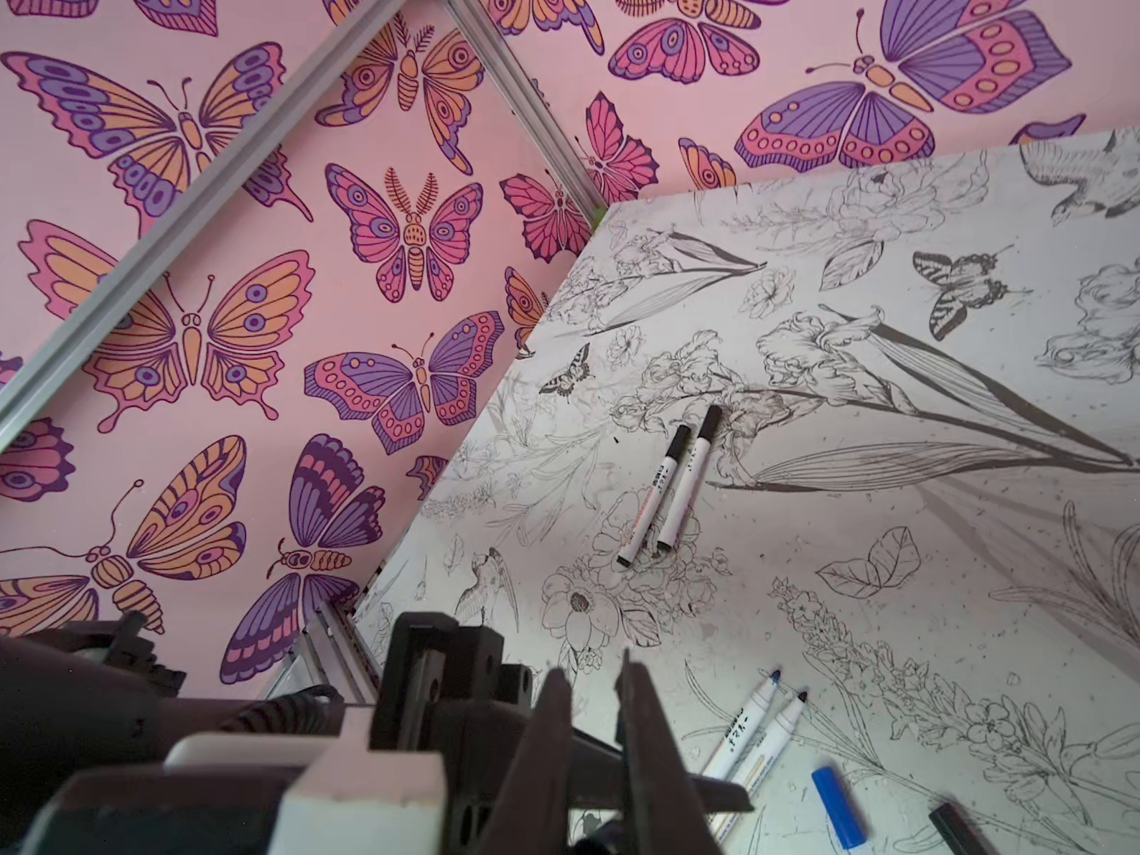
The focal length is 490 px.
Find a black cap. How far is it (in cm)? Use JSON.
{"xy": [714, 410], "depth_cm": 46.0}
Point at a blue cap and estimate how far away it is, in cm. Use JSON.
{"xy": [829, 787], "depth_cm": 27.7}
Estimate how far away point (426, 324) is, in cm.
70.9
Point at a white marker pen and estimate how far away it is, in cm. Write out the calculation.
Location: (680, 435)
Opposite edges: (622, 565), (687, 426)
Apparent span = sqrt((687 - 622)^2 + (565 - 426)^2) = 153 px
Real span: about 13.7 cm
Depth = focal length * real span / apparent span = 490 * 13.7 / 153 = 43.9 cm
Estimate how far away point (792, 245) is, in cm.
52.2
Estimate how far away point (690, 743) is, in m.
0.34
